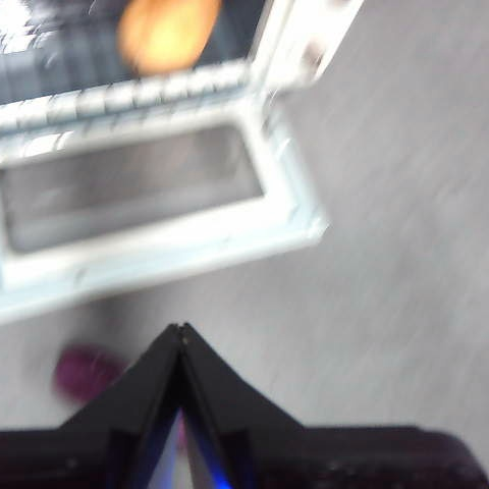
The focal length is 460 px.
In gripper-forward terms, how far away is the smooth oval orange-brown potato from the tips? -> roughly 291 mm
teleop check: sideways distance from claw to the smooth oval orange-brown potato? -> 13 mm to the left
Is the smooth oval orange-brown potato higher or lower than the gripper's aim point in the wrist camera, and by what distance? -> 98 mm up
